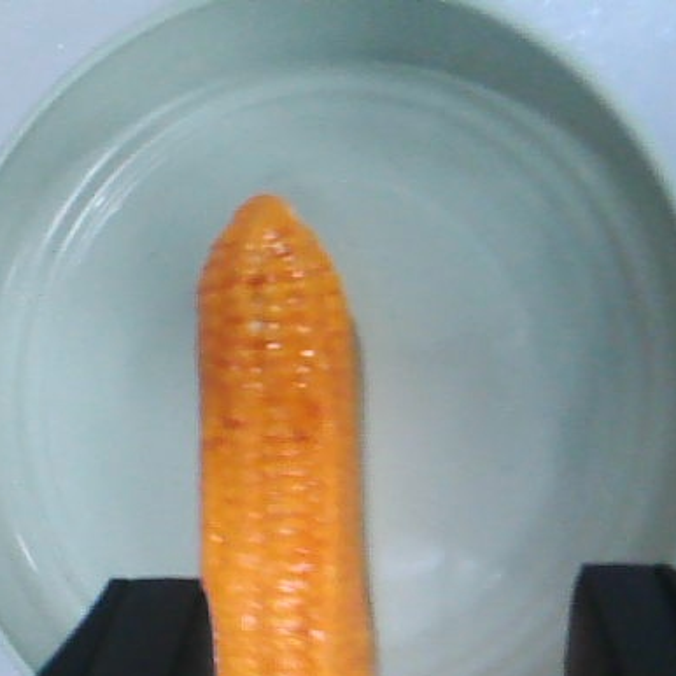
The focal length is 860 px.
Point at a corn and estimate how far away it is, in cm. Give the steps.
Location: (279, 375)
Edge pixels: (201, 491), (357, 483)
Span in the image = √((357 − 201)² + (491 − 483)²) = 156 px
Real span ≈ 3.6 cm
Depth = focal length × real span / span in the image = 860 × 3.6 / 156 = 19.8 cm
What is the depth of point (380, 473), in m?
0.23
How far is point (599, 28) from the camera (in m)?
0.21
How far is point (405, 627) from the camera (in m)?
0.23
